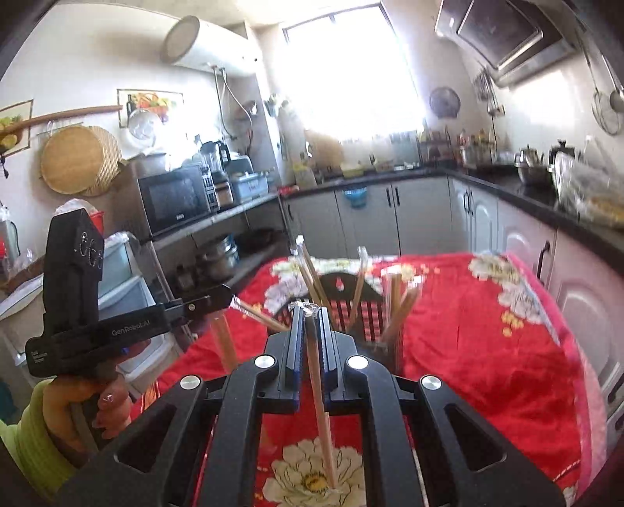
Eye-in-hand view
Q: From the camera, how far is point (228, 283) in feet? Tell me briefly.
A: 4.0 ft, roughly.
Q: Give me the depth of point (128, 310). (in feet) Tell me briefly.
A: Maybe 2.3 ft.
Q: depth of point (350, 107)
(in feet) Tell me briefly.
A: The depth is 6.4 ft.
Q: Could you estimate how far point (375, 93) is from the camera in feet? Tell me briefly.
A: That's 5.9 ft.
